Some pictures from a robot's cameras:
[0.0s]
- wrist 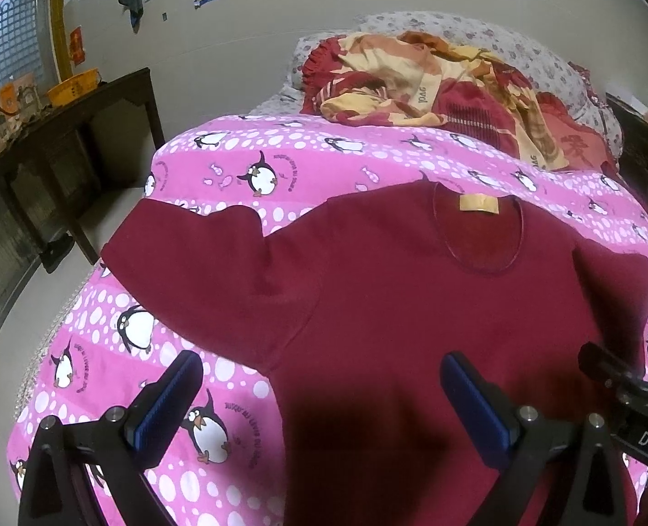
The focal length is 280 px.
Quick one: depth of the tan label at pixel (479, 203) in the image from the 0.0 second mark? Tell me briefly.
26.1 cm from the camera.
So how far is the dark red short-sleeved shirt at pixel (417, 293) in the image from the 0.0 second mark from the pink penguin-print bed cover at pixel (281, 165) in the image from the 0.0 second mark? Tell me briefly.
About 20.7 cm.
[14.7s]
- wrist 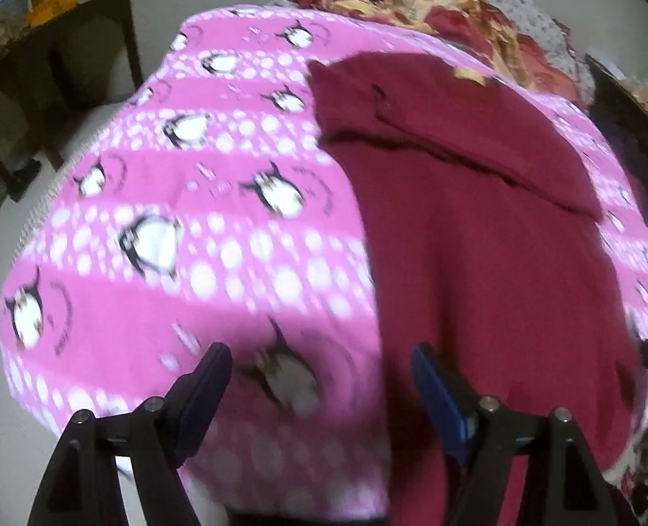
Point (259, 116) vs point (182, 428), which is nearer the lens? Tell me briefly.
Pretty sure it's point (182, 428).
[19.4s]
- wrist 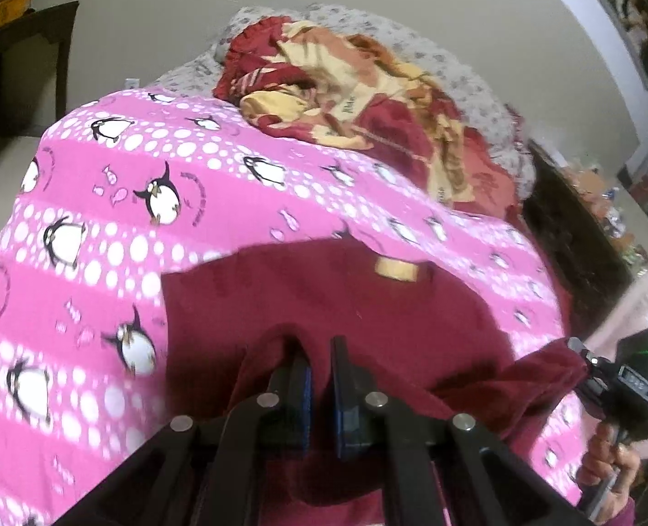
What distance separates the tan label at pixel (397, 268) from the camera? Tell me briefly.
It's 29.2 cm away.
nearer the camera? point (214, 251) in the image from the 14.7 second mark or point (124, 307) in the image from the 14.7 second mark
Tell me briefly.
Point (124, 307) in the image from the 14.7 second mark, it seems.
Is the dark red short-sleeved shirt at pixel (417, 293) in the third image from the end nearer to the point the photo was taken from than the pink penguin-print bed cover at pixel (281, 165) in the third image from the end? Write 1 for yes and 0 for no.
1
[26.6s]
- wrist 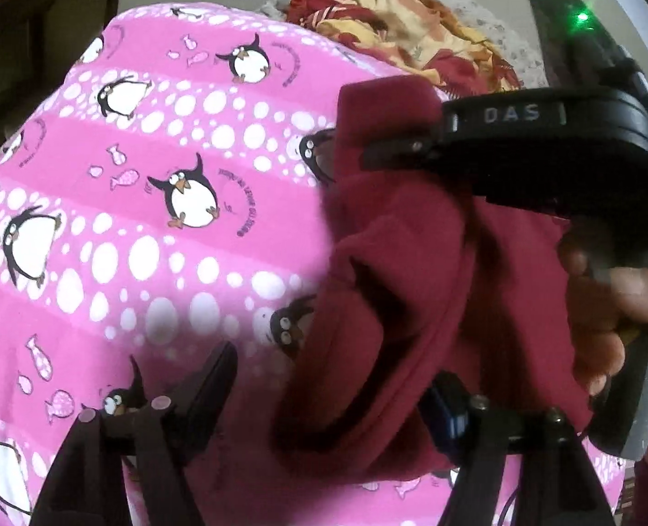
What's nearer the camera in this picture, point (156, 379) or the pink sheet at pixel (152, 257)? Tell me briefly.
That's point (156, 379).
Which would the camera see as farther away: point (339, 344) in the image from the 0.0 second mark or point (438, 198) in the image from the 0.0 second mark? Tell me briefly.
Point (438, 198) in the image from the 0.0 second mark is the farther one.
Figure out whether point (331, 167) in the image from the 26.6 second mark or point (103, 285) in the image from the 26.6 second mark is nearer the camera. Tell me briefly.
Point (103, 285) in the image from the 26.6 second mark is closer.
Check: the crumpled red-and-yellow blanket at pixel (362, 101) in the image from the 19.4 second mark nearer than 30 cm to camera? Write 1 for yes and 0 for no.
0
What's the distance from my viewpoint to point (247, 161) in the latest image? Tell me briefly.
The depth is 18.7 cm.
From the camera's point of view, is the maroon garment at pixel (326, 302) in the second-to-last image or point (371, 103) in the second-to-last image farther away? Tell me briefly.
It would be point (371, 103) in the second-to-last image.
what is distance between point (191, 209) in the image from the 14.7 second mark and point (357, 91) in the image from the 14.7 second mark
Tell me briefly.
Close to 20.3 cm.
